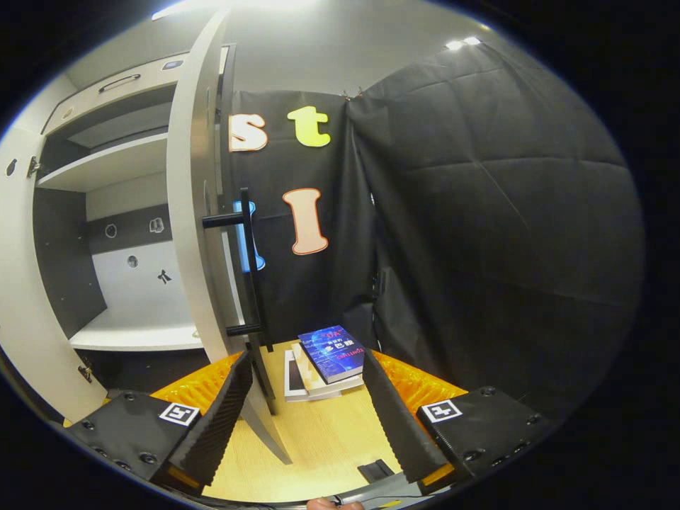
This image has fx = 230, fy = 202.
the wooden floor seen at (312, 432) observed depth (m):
0.422
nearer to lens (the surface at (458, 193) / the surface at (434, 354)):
surface at (458, 193)
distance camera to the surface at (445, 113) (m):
0.548
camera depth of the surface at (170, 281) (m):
0.442
